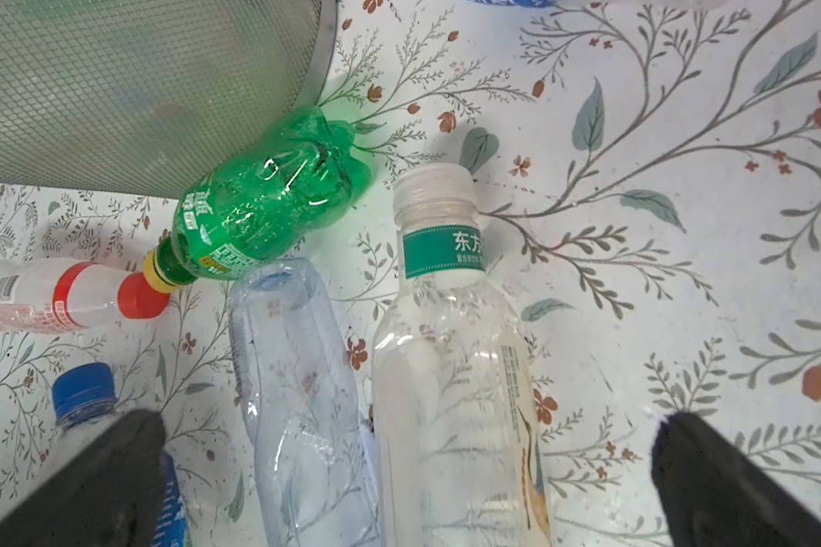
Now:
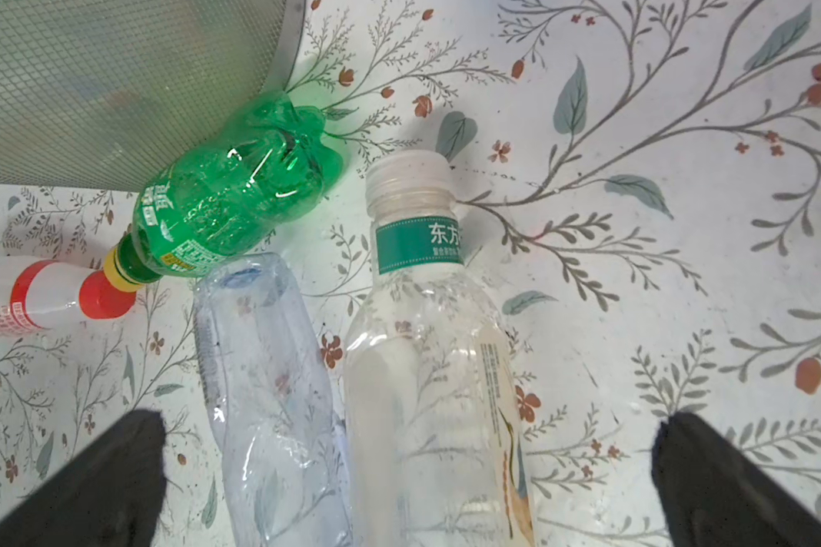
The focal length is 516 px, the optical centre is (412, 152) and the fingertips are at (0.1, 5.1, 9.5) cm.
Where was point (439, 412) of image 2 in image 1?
[461, 413]
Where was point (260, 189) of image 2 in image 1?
[294, 197]
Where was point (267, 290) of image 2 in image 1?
[296, 294]
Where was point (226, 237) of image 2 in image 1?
[260, 242]
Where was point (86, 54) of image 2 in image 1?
[140, 70]
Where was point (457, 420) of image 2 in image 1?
[478, 421]
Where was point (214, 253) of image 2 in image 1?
[249, 257]
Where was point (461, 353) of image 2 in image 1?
[483, 356]
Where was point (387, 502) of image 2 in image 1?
[410, 498]
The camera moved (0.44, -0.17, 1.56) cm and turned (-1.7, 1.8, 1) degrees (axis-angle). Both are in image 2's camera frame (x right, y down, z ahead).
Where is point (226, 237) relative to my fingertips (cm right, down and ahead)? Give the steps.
In image 1: (260, 242)
Lens distortion: small
With the camera's turn undone = (260, 242) rotated by (1.7, -1.8, -1) degrees = (244, 230)
Parallax in x = 244 - 226 = 18 px
Pixels from centre = 244 - 412 = -168 px
Depth = (focal length × move right - pixels from centre × move ahead) / parallax = (516 × 0.44 - (-168) × 1.56) / 18 = (227.04 - (-262.08)) / 18 = 489.12 / 18 = 27.2 cm
Right of the camera ≈ -9.8 cm
Down from the camera ≈ 4.2 cm
From the fingertips = (right, down, depth) - fingertips = (-9.8, 4.2, 27.2) - (0.1, 5.1, 9.5) = (-9.9, -0.9, 17.7) cm
Would closing now pinch that exact spot? no
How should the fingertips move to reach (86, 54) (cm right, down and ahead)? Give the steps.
In image 1: (140, 70)
Lens distortion: small
With the camera's turn undone = (140, 70) rotated by (1.7, -1.8, -1) degrees = (116, 58)
Parallax in x = 116 - 86 = 30 px
Pixels from centre = 116 - 412 = -296 px
Depth = (focal length × move right - pixels from centre × move ahead) / parallax = (516 × 0.44 - (-296) × 1.56) / 30 = (227.04 - (-461.76)) / 30 = 688.8 / 30 = 23.0 cm
Right of the camera ≈ -14.6 cm
Down from the camera ≈ -4.0 cm
From the fingertips = (right, down, depth) - fingertips = (-14.6, -4.0, 23.0) - (0.1, 5.1, 9.5) = (-14.7, -9.1, 13.5) cm
Would closing now pinch that exact spot? no
